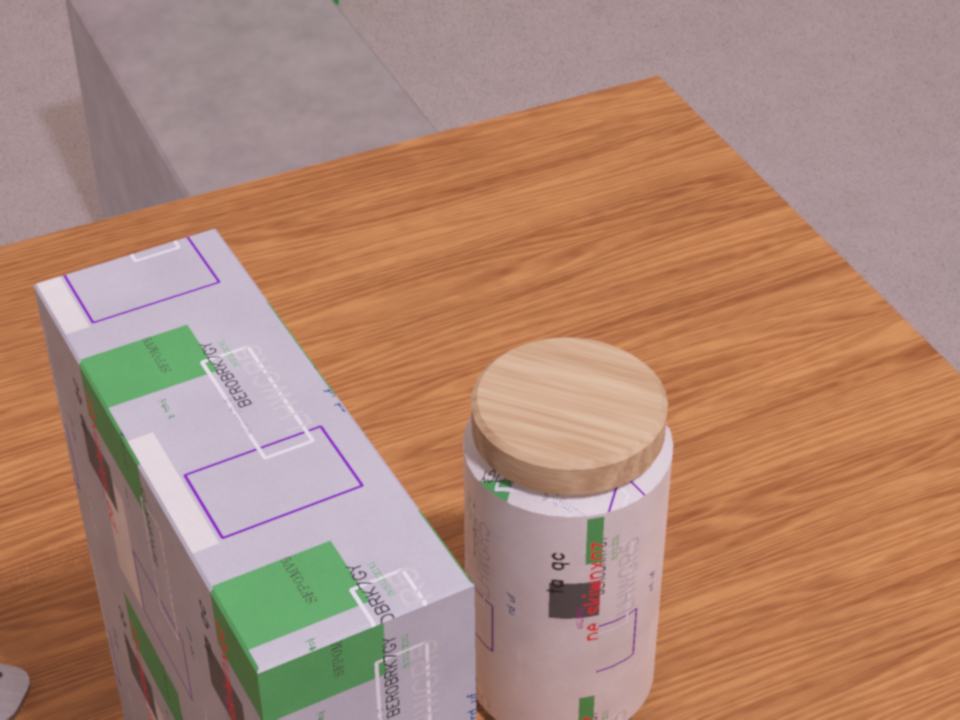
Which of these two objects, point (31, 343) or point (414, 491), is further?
point (31, 343)

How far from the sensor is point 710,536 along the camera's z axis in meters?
0.737

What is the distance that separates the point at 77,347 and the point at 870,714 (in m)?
0.336

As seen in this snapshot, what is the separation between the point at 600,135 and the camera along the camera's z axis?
3.141 feet

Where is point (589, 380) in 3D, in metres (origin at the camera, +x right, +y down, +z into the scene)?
(0.036, 0.007, 0.599)

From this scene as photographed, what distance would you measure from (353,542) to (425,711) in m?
0.046

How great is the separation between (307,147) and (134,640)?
1.367 m

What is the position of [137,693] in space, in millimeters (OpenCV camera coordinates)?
(-109, 106, 582)

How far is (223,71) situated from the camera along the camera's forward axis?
6.548 ft

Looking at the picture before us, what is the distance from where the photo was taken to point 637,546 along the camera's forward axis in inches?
23.63

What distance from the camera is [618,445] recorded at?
1.887 ft

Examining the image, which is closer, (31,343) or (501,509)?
(501,509)

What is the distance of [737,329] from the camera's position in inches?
32.92

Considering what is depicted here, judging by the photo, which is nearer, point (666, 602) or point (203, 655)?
point (203, 655)

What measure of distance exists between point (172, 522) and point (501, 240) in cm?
46.9

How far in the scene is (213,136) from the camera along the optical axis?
74.78 inches

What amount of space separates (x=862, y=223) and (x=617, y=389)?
1909 mm

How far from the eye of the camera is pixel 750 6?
287.3cm

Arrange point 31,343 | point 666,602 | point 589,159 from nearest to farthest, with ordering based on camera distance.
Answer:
point 666,602 → point 31,343 → point 589,159

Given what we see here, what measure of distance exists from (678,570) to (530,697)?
0.108 m

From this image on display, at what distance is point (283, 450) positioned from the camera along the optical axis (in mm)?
456

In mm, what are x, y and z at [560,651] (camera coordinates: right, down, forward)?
(27, 99, 622)

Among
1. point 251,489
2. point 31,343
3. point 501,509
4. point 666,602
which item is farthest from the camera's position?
point 31,343
